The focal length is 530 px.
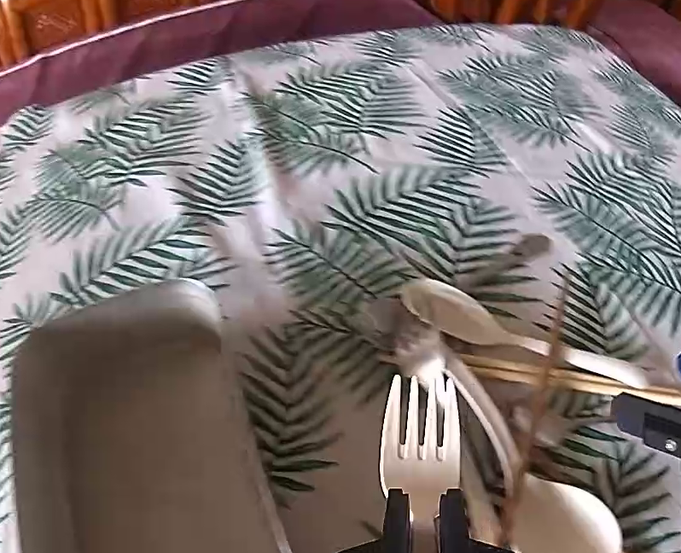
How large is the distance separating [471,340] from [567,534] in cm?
12.4

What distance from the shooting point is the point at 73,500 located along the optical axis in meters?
0.240

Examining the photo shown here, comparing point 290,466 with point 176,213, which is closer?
point 290,466

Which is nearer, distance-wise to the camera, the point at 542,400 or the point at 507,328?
the point at 542,400

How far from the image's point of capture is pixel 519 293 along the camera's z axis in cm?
32.8

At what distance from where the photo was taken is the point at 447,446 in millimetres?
144

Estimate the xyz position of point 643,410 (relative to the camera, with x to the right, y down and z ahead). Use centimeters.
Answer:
(12.5, 5.2, 18.6)

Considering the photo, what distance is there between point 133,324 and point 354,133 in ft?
0.850

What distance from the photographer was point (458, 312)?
0.303 meters

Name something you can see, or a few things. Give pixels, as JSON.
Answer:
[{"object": "cream plastic fork", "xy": [413, 445]}]

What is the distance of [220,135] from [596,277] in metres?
0.335

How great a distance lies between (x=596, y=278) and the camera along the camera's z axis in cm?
33.7

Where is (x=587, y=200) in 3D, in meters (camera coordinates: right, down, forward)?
(0.197, -0.068, 0.394)

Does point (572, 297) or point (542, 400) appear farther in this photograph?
point (572, 297)

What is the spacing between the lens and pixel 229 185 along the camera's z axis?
40.7cm

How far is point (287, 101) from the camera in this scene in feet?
1.611

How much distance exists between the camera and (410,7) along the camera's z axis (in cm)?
94.9

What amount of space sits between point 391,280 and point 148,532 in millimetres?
210
